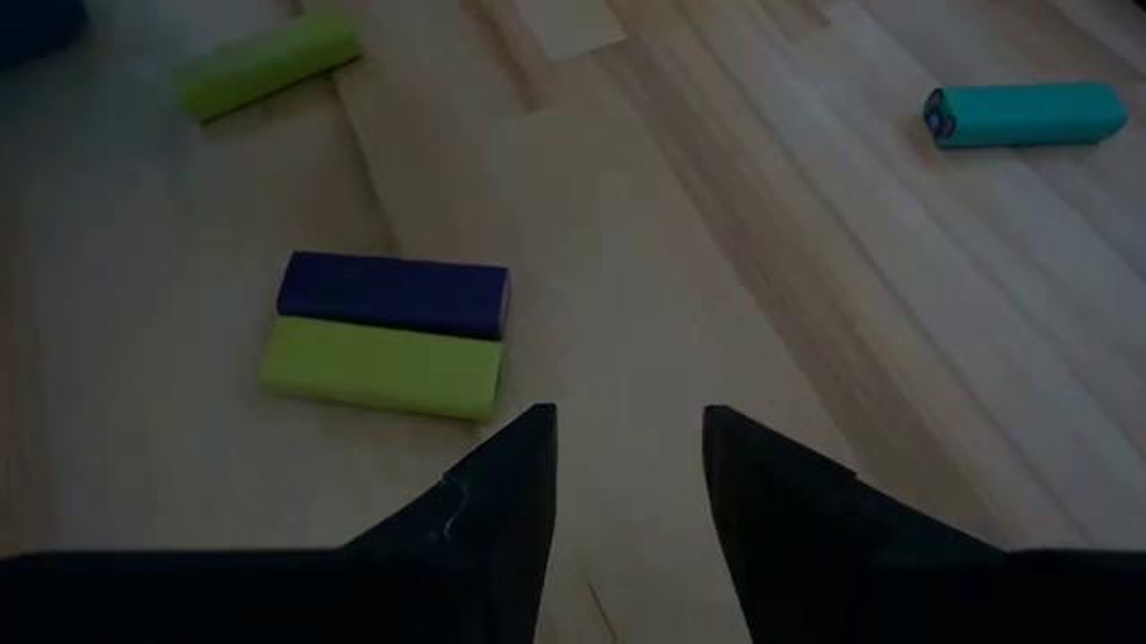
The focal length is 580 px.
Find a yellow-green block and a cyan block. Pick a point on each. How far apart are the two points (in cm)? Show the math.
Yellow-green block: pixel (380, 365), depth ≈ 18.3 cm
Cyan block: pixel (1025, 117), depth ≈ 23.9 cm
Offset in the image plane ≈ 26.8 cm
Depth offset = 23.9 - 18.3 = 5.6 cm
Distance = sqrt(offset in the image plane^2 + depth offset^2) = sqrt(26.8^2 + 5.6^2) = 27.4 cm
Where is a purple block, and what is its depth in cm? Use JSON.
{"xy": [394, 292], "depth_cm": 19.5}
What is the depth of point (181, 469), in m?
0.18
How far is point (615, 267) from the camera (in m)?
0.22
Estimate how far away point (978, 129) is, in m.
0.24
